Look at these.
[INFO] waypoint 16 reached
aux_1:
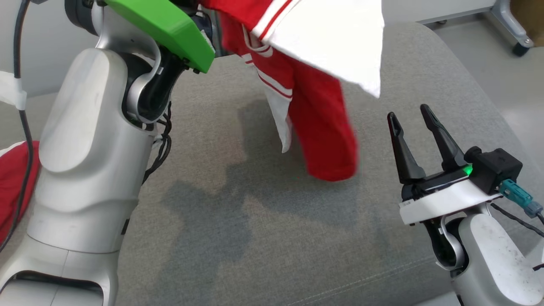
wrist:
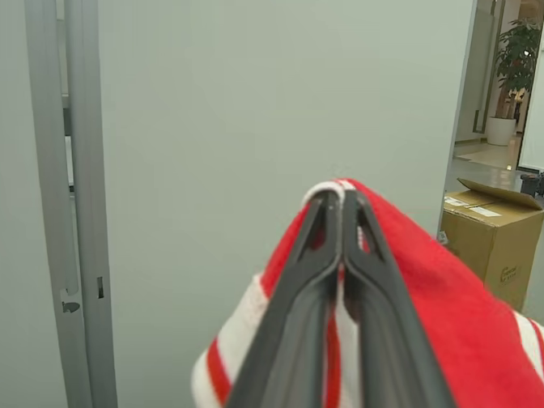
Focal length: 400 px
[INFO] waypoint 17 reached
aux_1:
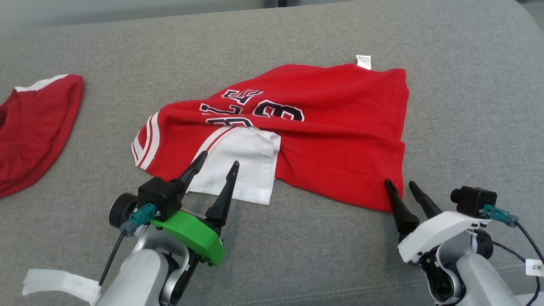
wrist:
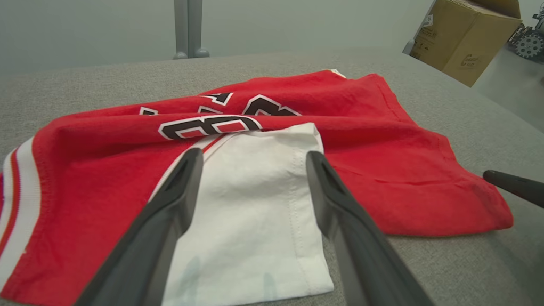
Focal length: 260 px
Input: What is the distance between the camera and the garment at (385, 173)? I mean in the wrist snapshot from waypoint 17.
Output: 23.4 cm
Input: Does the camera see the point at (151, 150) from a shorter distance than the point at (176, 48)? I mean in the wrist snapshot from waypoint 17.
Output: yes
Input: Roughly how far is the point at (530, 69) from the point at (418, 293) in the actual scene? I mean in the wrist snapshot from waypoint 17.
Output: 253.6 cm
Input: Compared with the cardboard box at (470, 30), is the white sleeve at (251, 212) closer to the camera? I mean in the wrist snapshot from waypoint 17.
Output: yes
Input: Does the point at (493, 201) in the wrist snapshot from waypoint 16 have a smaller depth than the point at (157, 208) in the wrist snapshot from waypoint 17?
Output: no
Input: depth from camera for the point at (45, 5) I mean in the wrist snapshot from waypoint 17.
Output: 38.4 cm
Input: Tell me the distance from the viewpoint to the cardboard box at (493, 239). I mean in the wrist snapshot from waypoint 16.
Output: 97.7 cm
